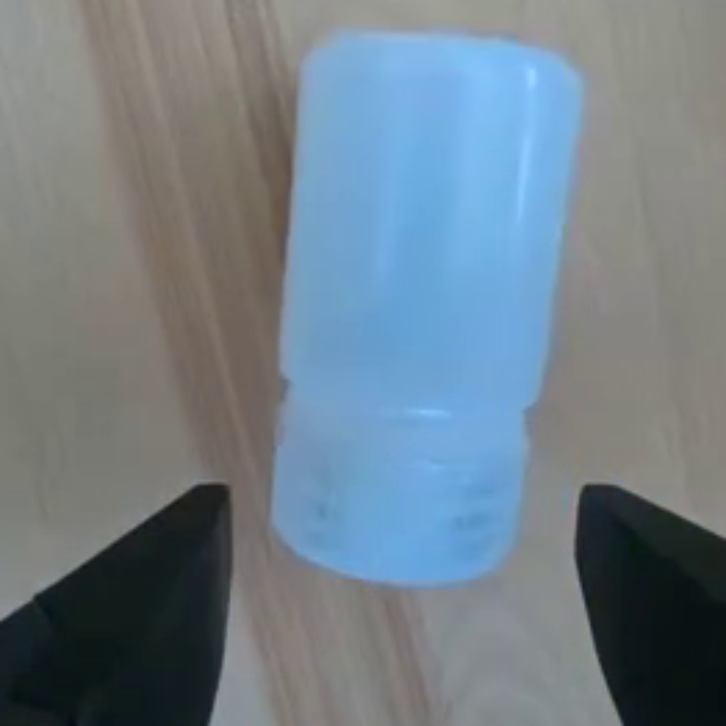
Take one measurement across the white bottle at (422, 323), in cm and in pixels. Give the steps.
Actual size ≈ 6.4 cm
Edge pixels: (401, 586), (446, 33)
Size in pixels = √((446 - 401)² + (586 - 33)²) = 555 px
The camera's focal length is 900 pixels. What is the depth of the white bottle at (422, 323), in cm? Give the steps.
Depth = focal length × actual size / size in pixels = 900 × 6.4 / 555 = 10.4 cm
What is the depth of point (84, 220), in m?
0.125
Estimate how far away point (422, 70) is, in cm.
10.1
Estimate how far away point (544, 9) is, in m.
0.126
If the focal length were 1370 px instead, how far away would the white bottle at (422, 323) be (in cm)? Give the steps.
Depth = focal length × actual size / size in pixels = 1370 × 6.4 / 555 = 15.8 cm
